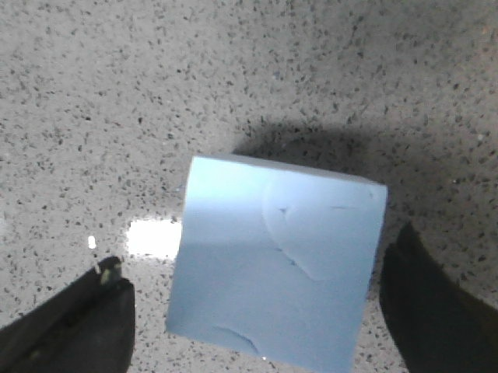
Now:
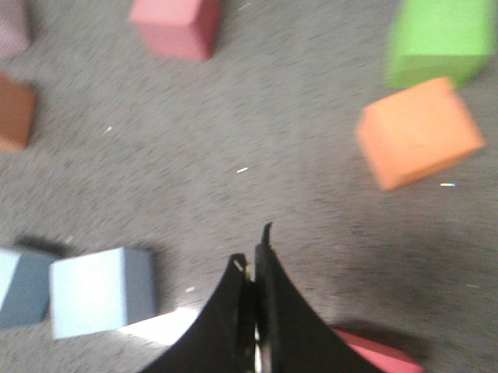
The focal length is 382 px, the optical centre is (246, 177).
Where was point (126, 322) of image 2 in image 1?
out of view
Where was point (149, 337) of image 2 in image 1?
out of view
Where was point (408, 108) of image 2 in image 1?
out of view
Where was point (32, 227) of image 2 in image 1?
out of view
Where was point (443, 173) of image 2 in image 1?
out of view
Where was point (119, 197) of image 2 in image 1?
[53, 245]
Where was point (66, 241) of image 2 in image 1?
out of view
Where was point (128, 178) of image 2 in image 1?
[57, 204]
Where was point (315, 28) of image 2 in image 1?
out of view
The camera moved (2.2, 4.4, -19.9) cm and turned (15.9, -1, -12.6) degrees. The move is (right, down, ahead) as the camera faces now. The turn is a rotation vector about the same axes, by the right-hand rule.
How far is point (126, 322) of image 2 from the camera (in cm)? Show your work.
Same point in image 1: out of view, so can't triangulate
Depth by eye: about 29.3 cm
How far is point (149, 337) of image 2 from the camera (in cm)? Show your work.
Same point in image 1: out of view, so can't triangulate
Depth by eye: about 34.3 cm
